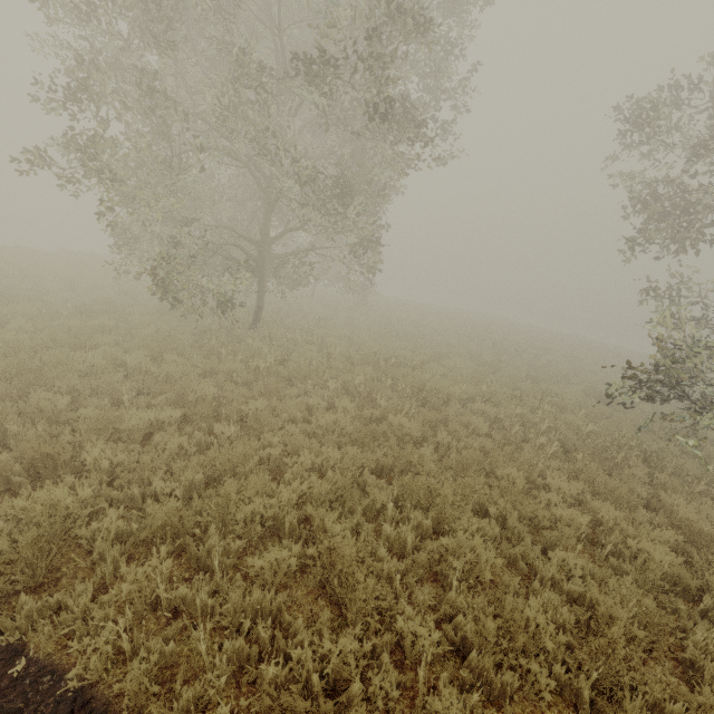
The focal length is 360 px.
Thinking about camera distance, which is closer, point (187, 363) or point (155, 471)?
point (155, 471)

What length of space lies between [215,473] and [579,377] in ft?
55.4

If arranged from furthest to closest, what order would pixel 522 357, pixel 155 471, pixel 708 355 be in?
1. pixel 522 357
2. pixel 708 355
3. pixel 155 471

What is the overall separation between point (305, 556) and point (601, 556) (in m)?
4.55

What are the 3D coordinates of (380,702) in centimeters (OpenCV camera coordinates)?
(19, 278, 288)

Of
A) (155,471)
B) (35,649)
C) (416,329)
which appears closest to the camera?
(35,649)

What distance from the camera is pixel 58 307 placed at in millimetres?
11875

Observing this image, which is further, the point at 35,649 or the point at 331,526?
the point at 331,526

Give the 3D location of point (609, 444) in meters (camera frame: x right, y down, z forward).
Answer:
(6.22, 2.15, 8.78)

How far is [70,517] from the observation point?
4.16 m

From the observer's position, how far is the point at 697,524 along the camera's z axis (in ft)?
19.9

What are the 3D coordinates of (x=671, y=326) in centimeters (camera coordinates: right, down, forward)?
(717, -70, 815)

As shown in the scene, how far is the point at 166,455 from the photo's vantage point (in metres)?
5.12

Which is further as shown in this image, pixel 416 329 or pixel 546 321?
pixel 546 321

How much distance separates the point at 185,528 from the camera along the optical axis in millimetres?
4059

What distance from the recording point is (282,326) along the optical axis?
15523 millimetres

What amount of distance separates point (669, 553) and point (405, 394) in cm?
548

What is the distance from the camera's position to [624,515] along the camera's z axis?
630 centimetres

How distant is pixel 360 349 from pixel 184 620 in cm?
1120

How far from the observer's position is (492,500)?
5996 millimetres

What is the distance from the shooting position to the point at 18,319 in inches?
368

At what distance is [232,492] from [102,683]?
73.2 inches
